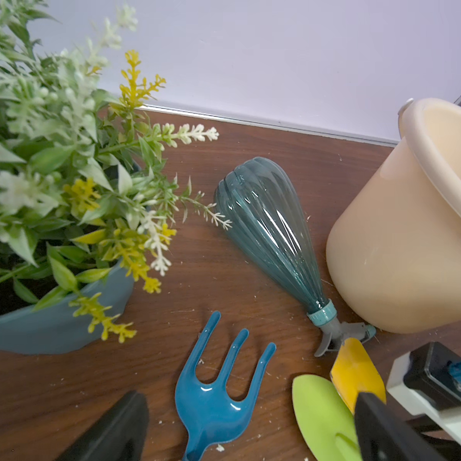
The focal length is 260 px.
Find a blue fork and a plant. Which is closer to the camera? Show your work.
Blue fork: pixel (215, 418), depth ≈ 21.9 cm
Plant: pixel (20, 196), depth ≈ 8.6 cm
Depths: 8.6 < 21.9
Answer: plant
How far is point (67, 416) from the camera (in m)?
0.191
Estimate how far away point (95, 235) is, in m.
0.109
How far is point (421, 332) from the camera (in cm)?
35.1
